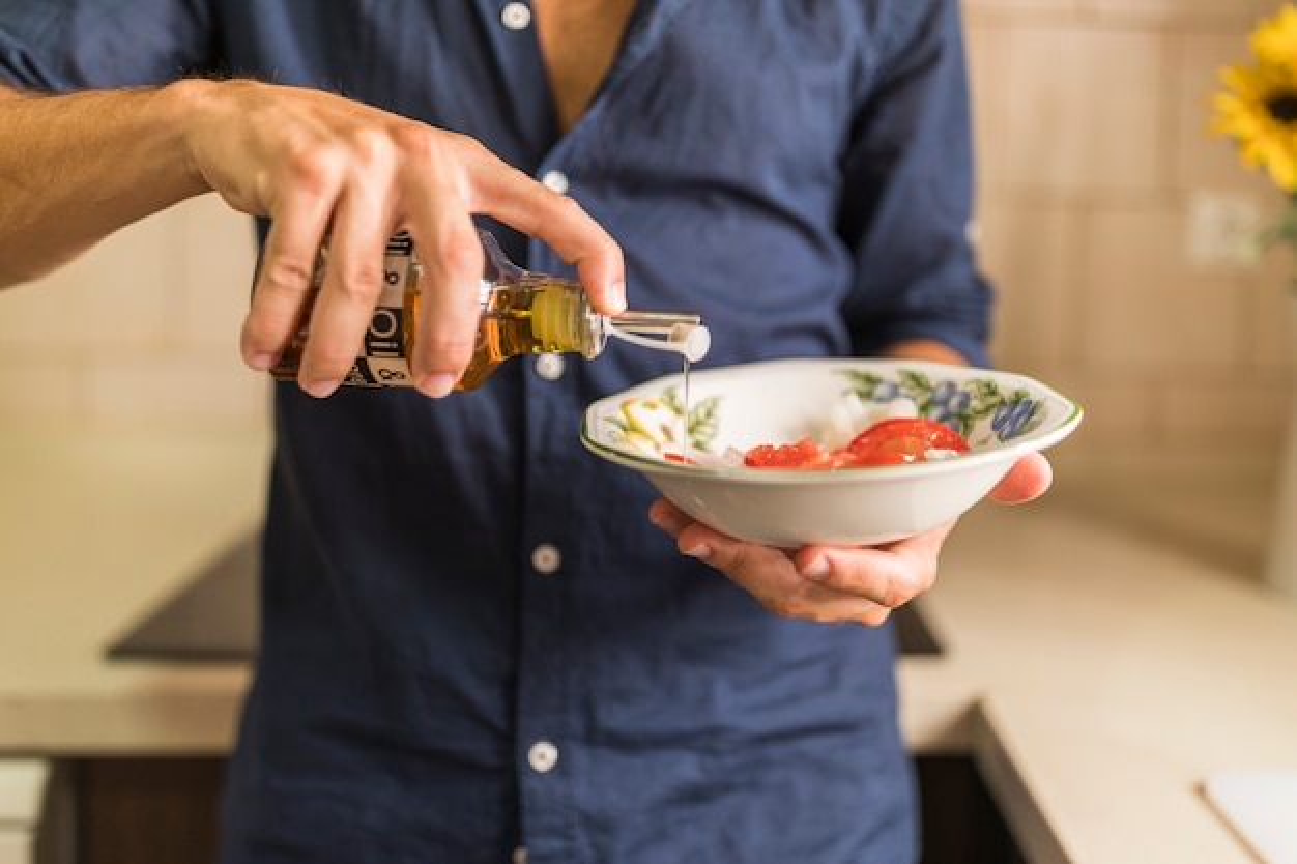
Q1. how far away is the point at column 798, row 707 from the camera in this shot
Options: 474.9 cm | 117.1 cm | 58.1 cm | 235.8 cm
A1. 117.1 cm

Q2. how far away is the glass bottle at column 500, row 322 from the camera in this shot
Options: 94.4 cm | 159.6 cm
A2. 94.4 cm

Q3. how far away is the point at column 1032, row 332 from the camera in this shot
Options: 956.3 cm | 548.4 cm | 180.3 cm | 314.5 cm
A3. 180.3 cm

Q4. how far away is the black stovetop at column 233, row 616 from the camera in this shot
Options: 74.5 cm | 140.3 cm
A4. 140.3 cm

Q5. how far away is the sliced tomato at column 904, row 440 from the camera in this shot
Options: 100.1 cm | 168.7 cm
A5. 100.1 cm

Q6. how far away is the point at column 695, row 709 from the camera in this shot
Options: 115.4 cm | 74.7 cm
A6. 115.4 cm

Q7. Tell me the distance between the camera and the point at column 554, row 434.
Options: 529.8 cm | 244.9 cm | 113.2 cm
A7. 113.2 cm

